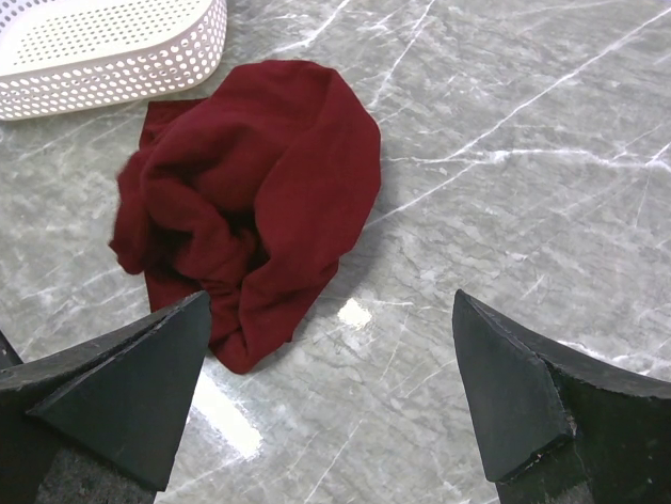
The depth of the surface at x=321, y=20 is 504 mm.
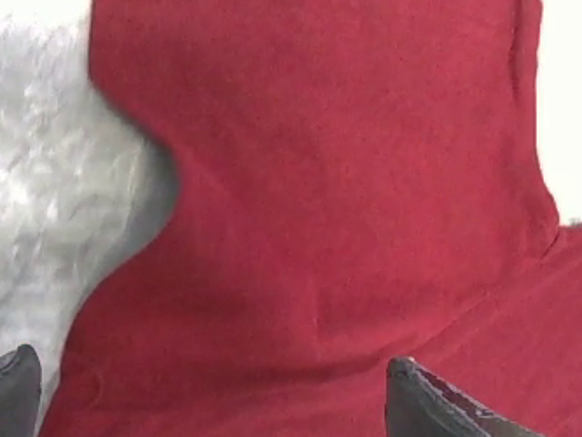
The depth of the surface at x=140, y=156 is 199 mm.
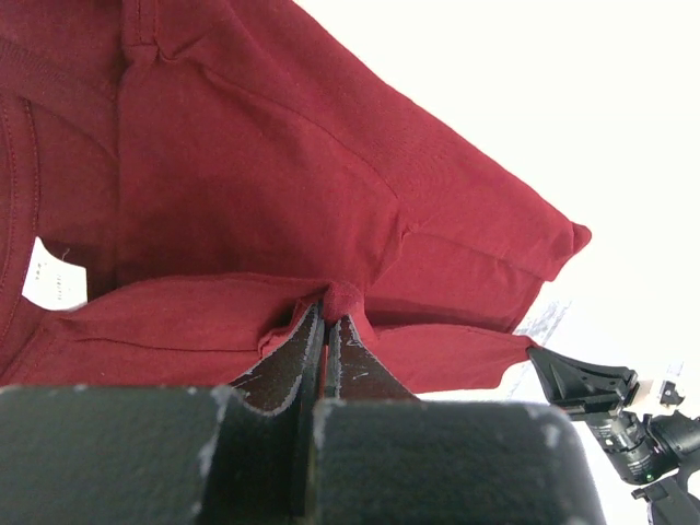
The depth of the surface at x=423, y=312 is 438 mm.
